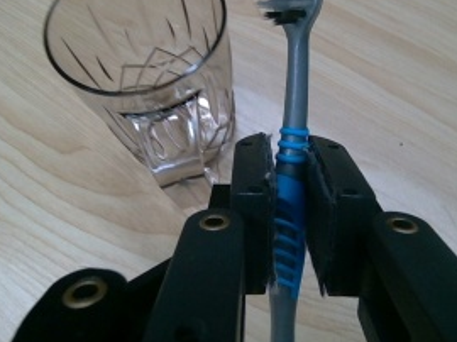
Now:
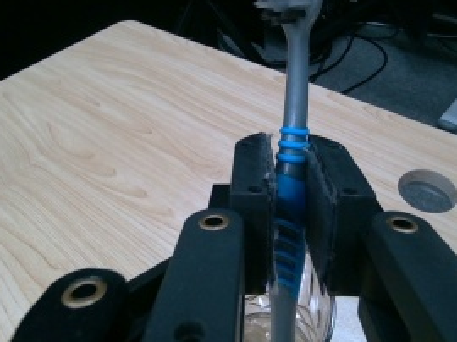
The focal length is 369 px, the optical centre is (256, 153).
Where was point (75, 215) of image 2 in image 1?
out of view
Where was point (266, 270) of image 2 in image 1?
on the gripper
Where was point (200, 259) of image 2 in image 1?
on the gripper
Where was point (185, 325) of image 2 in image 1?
on the gripper
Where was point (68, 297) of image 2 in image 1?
on the gripper
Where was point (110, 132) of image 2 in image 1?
out of view
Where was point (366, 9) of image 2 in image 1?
out of view
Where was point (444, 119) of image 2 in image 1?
out of view
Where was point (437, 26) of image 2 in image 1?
out of view
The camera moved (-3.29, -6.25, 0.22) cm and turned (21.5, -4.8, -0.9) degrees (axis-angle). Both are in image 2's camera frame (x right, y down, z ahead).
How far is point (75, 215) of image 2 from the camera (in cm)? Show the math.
Match in image 1: out of view, so can't triangulate
Estimated depth ~ 33.8 cm
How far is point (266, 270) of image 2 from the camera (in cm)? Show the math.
Match in image 1: it moves with the camera, so can't triangulate
Estimated depth ~ 8.1 cm
